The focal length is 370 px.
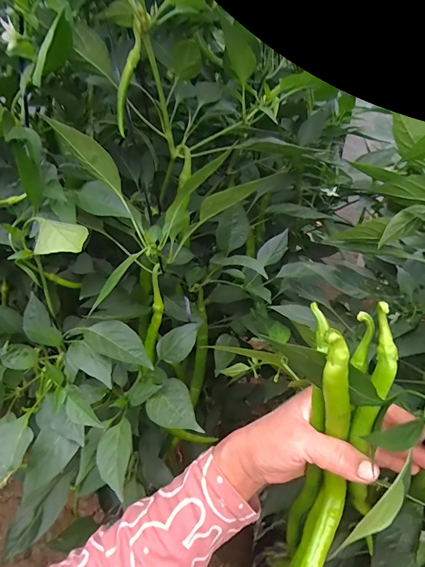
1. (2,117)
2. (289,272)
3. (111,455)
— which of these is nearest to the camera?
(2,117)

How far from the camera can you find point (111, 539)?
0.306 metres

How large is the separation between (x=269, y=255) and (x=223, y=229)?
2.68 inches

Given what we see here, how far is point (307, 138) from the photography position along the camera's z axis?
506 mm

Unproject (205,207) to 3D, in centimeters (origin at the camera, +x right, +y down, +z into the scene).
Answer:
(-0.5, -6.2, 30.0)

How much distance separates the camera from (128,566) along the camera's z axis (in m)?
0.291

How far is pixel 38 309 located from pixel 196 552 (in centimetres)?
26.0

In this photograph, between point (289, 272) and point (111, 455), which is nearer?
point (111, 455)

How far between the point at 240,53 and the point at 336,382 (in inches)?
10.57

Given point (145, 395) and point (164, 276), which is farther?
point (164, 276)

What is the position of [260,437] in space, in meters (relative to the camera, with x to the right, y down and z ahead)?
(0.037, 0.118, 0.281)

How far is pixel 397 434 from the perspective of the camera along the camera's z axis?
224mm

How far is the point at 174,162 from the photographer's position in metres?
0.362

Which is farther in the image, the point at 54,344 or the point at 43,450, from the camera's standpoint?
the point at 54,344

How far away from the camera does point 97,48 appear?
0.989 ft

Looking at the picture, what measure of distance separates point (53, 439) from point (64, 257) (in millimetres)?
226

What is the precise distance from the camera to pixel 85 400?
0.322 meters

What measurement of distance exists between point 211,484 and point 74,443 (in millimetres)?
114

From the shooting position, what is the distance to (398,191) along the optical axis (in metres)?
0.320

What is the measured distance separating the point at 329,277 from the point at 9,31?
32.2cm

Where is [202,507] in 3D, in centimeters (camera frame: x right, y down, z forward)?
(-0.8, 17.9, 29.4)

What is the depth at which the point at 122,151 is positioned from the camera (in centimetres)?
40.6

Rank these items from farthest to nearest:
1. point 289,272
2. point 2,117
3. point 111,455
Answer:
point 289,272
point 111,455
point 2,117
